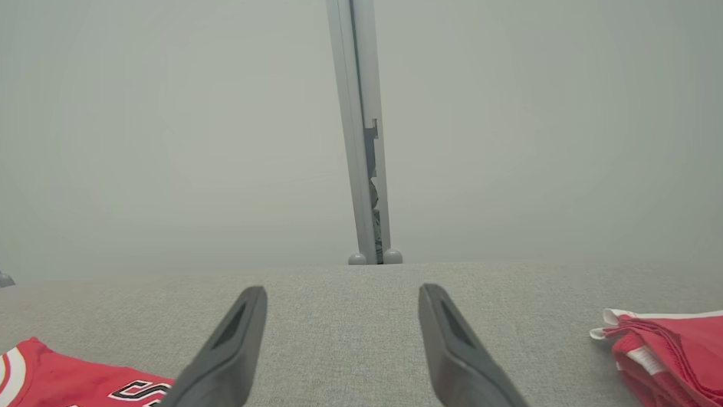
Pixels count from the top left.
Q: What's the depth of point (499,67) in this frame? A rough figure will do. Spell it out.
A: sixty-six centimetres
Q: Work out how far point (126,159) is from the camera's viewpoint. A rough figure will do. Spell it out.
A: seventy-eight centimetres
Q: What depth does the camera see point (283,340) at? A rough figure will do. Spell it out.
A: thirty-three centimetres
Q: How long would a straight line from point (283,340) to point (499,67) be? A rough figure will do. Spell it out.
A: fifty-six centimetres
